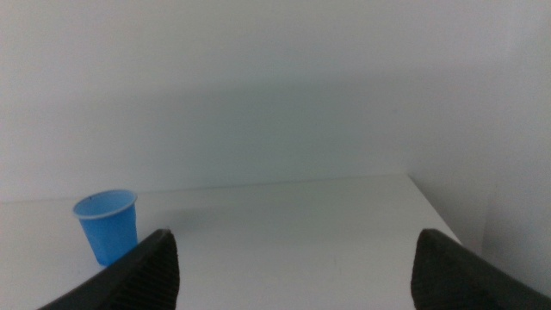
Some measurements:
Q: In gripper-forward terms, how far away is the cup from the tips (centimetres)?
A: around 32.5cm
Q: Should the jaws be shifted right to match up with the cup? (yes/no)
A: no
